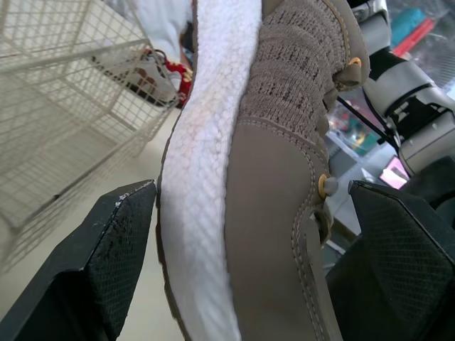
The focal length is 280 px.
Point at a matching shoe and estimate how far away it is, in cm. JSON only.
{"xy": [244, 226], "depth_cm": 8.9}
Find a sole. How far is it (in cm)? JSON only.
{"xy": [190, 231], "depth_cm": 8.7}
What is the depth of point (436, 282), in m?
0.060
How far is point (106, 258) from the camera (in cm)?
6.3
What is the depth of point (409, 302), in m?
0.070
